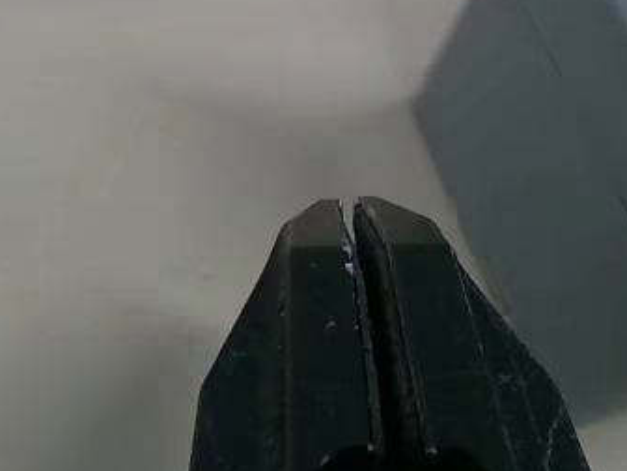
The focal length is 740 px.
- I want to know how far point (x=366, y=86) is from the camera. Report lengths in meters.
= 0.141
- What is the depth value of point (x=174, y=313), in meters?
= 0.108
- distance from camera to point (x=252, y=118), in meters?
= 0.131
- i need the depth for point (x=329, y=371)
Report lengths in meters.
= 0.065
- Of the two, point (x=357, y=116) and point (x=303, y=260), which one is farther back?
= point (x=357, y=116)
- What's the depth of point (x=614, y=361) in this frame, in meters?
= 0.103
